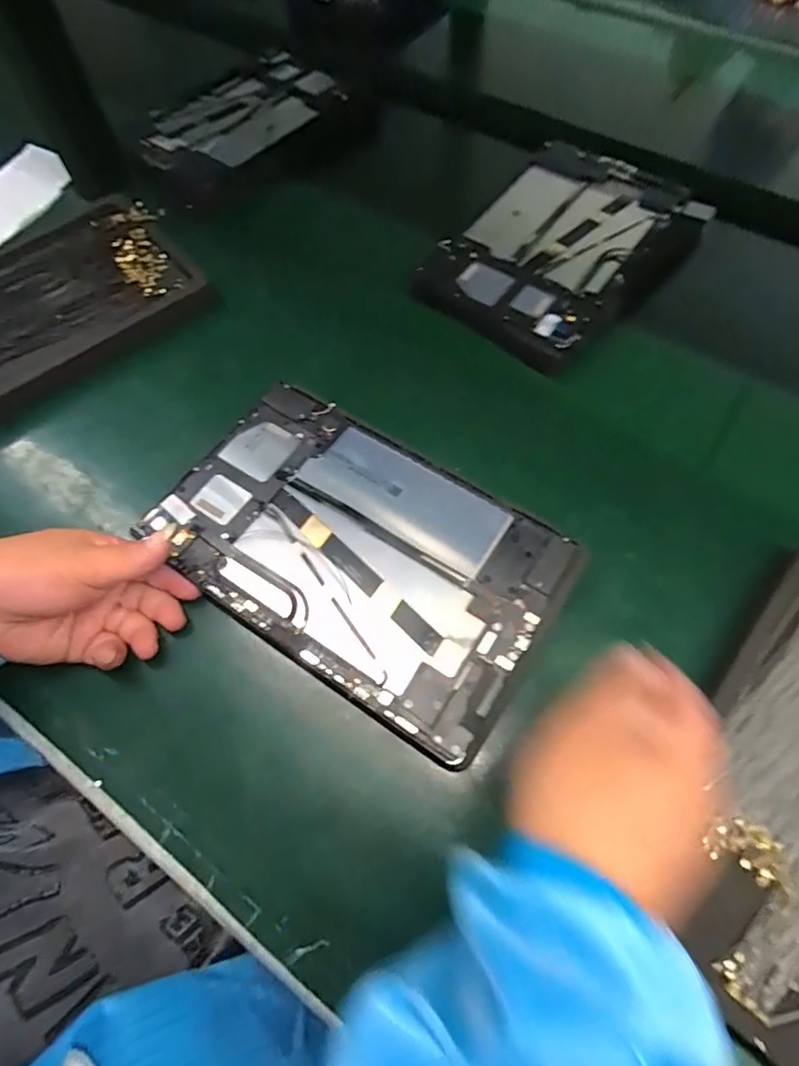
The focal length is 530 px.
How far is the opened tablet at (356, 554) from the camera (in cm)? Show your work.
Endpoints: (182, 477), (504, 705)
True size ~ 24.6 cm
Size in the image = sqrt((504 - 182)**2 + (705 - 477)**2) = 395 px
Depth = focal length * true size / size in the image = 530 * 24.6 / 395 = 33.0 cm
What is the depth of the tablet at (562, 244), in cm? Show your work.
Endpoints: (480, 334), (645, 171)
True size ~ 20.3 cm
Size in the image = sqrt((645 - 480)**2 + (334 - 171)**2) = 232 px
Depth = focal length * true size / size in the image = 530 * 20.3 / 232 = 46.4 cm
